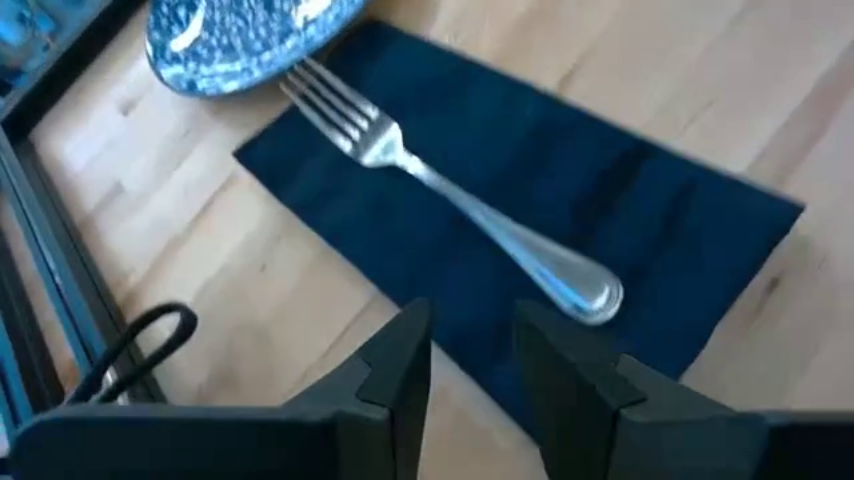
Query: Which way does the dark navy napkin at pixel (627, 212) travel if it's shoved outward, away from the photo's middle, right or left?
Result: right
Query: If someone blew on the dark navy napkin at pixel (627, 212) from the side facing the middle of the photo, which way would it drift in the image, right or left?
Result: right
